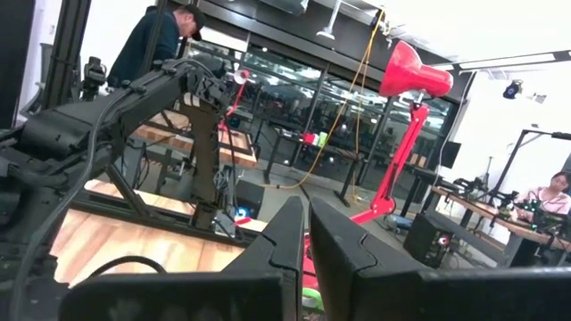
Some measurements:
Based on this photo, what's the distance between the spot at column 466, row 227 and the spot at column 183, row 255? In cm, please. Round it. Leave out the unit. -> 366
When you look at this photo, can you tell me which of the two, the spot at column 99, row 32 or the spot at column 71, row 213, is positioned farther away from the camera that took it? -> spot at column 99, row 32
What depth would a depth sensor at the camera report for the spot at column 466, row 227? In cm, please. Round it. Leave out the unit. -> 337
How far does the spot at column 293, row 26 lie from the point of view of this shot? In cm, please. Round it. Leave out the unit. -> 446
What distance is the spot at column 95, row 231 from the camera at? In cm, please. Round it. Leave out the unit. -> 60
